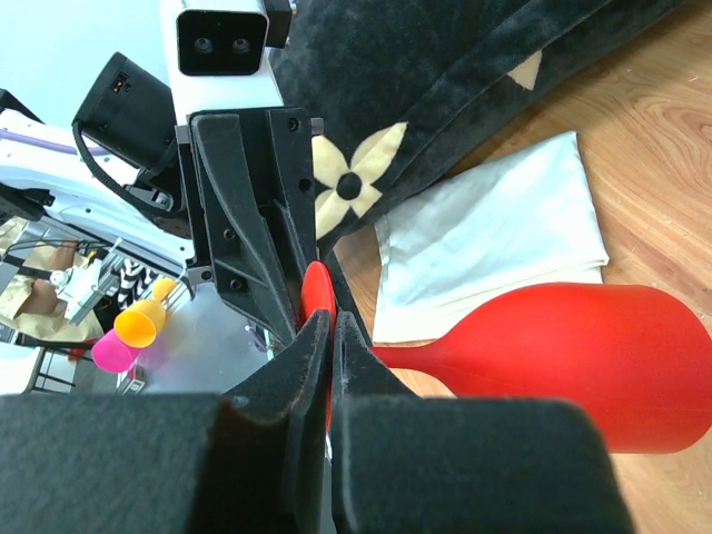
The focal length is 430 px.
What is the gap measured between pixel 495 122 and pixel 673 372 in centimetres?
36.3

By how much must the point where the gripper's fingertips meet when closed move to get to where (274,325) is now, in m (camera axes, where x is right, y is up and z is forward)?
(-0.032, -0.010, 0.062)

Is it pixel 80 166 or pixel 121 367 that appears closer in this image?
pixel 80 166

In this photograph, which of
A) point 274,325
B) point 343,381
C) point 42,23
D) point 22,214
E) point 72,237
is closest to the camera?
point 343,381

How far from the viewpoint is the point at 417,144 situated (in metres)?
0.437

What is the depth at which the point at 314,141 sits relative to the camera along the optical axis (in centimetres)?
46.0

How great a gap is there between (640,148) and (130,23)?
688 mm

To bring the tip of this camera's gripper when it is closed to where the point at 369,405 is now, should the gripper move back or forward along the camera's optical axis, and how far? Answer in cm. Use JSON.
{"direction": "back", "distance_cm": 11.6}

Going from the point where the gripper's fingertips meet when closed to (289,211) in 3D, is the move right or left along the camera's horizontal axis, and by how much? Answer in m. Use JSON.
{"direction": "left", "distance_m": 0.024}

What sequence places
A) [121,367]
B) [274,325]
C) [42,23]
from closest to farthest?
[274,325]
[42,23]
[121,367]

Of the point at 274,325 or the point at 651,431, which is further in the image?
the point at 274,325

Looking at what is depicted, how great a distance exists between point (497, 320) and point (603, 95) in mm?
389

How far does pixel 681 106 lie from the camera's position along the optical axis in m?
0.389

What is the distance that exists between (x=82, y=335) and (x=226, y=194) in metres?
1.498

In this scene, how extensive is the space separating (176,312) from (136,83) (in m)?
0.730

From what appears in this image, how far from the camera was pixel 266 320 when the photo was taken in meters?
0.219

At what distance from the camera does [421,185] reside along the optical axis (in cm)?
50.4

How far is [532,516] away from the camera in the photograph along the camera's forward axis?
0.092 ft

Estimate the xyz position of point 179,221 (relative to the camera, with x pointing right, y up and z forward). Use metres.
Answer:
(-0.135, 0.033, 0.336)

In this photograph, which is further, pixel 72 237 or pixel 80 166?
pixel 72 237

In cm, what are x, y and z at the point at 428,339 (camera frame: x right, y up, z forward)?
(8.0, -7.9, 45.3)

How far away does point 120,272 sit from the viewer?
128.9cm

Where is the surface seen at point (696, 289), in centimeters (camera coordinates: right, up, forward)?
(25.6, -1.9, 31.8)

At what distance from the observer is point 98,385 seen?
3.186 metres

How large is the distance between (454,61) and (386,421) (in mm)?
431

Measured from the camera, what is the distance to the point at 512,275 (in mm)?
397

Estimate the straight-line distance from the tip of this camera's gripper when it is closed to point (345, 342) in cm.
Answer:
4.0
